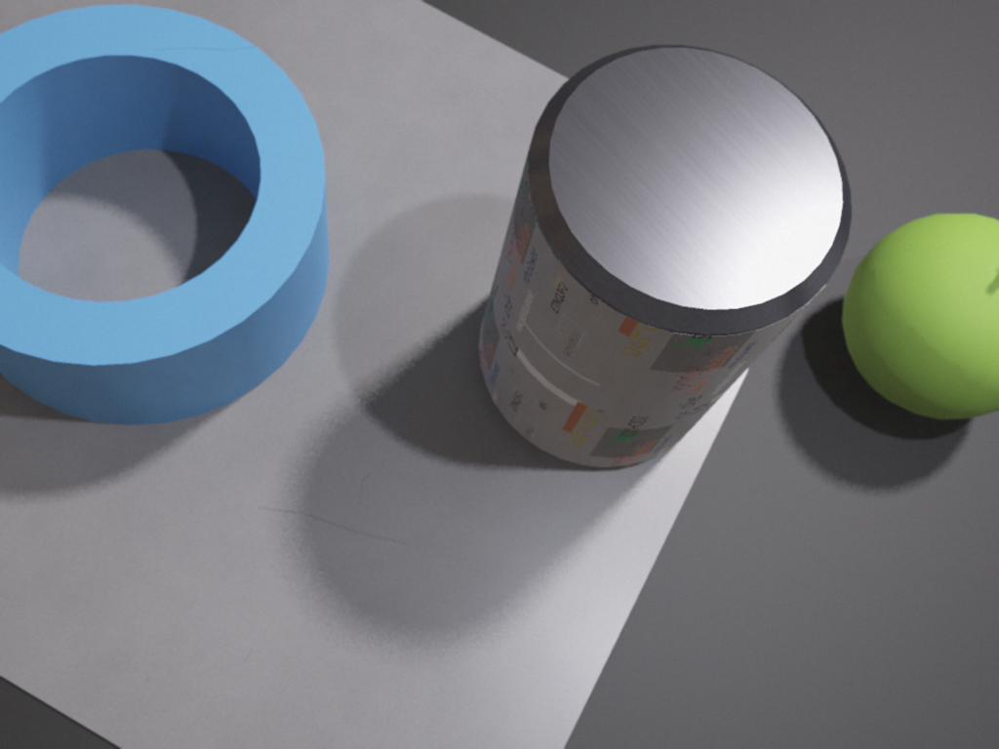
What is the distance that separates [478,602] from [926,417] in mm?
157

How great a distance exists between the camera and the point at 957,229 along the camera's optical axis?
308mm

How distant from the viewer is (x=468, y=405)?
326 mm

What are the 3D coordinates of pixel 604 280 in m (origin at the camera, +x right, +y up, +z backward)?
(0.022, 0.020, -0.224)

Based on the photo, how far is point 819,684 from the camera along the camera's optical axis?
1.018 feet

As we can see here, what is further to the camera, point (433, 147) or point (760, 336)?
point (433, 147)

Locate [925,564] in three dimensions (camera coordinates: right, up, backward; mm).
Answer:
(130, -58, -327)

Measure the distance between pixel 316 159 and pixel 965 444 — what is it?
0.22 metres

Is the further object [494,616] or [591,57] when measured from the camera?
[591,57]

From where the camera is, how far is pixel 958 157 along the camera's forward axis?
15.12 inches

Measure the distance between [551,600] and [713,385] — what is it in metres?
0.09

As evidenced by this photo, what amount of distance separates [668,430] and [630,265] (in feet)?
0.26

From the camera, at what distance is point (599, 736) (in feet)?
0.98

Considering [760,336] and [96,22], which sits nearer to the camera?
[760,336]

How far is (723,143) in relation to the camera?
0.24m

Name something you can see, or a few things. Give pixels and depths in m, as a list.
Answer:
- can (656,250): 0.227 m

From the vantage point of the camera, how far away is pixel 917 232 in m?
0.31

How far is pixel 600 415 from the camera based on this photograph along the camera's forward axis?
27.9 centimetres
